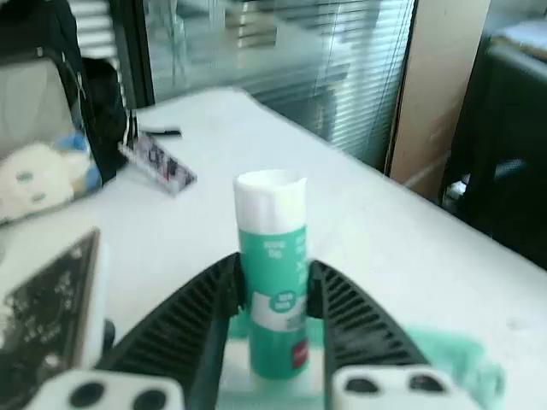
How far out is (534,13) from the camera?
1442 millimetres

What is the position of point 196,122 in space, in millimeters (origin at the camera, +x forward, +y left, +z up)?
(655, 146, 140)

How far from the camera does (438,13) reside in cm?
98.1

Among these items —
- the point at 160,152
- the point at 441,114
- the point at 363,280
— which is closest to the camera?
the point at 363,280

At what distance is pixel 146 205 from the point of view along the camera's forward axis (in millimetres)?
488

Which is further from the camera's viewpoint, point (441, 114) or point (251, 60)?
point (441, 114)

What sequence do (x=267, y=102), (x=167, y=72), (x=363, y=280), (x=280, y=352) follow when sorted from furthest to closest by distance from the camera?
1. (x=267, y=102)
2. (x=167, y=72)
3. (x=363, y=280)
4. (x=280, y=352)

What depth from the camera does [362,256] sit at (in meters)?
0.45

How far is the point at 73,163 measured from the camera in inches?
17.46

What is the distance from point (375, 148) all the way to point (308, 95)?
1.270ft

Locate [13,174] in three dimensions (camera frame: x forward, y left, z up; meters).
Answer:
(0.407, 0.283, 0.032)

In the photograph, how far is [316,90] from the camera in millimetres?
963

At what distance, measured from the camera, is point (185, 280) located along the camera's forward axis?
0.40 meters

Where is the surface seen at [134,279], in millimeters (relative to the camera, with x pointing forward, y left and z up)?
(398, 152, -77)

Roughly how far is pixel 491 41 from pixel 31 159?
4.603ft

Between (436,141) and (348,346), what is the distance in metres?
1.33

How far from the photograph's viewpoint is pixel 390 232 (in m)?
0.48

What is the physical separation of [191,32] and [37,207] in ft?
1.35

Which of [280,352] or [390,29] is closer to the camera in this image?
[280,352]

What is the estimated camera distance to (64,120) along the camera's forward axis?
424mm

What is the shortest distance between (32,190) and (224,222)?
21.2 centimetres

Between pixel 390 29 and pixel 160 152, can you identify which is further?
pixel 390 29
